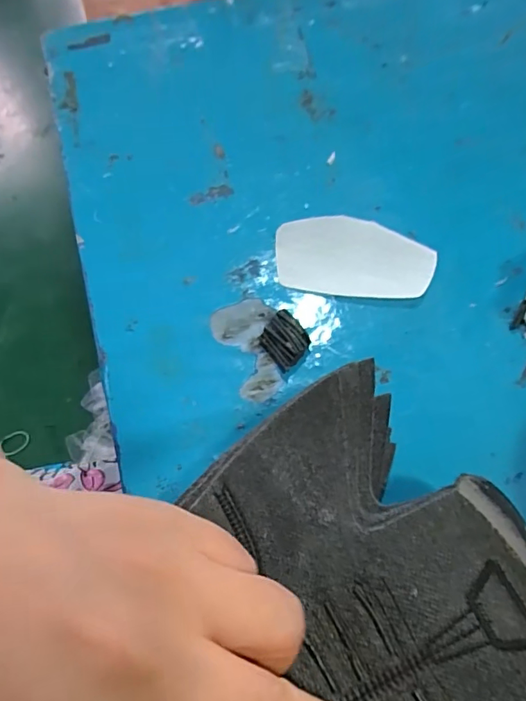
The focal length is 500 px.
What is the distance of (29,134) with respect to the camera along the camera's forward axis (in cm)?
150.4

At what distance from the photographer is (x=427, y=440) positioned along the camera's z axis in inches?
9.96

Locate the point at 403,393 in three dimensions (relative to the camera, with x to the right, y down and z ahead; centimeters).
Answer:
(7.5, 2.3, 26.7)

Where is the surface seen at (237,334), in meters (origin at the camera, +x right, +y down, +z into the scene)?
(-0.015, -0.009, 0.284)

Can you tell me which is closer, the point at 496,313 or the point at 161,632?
the point at 161,632

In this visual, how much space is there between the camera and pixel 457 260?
0.308 metres

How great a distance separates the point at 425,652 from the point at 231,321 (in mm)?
187

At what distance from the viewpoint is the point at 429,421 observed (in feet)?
0.847

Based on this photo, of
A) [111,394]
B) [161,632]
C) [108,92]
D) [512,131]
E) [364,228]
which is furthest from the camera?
[108,92]

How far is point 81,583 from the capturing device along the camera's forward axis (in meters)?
0.125

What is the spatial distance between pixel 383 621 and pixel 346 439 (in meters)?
0.066

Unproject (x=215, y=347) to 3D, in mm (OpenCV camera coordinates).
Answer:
(-27, -1, 281)

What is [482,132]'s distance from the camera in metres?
0.351

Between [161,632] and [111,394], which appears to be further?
[111,394]

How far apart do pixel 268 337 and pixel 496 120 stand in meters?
0.234

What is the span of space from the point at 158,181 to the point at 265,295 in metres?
0.118

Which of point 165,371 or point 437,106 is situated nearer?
point 165,371

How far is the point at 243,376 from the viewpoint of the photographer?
0.271m

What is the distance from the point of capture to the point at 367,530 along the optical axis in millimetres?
181

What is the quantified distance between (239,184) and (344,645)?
278 millimetres

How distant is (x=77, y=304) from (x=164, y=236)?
1040 millimetres

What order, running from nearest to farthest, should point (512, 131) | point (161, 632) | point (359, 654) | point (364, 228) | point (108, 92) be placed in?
point (161, 632)
point (359, 654)
point (364, 228)
point (512, 131)
point (108, 92)

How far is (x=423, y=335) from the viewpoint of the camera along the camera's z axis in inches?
11.06
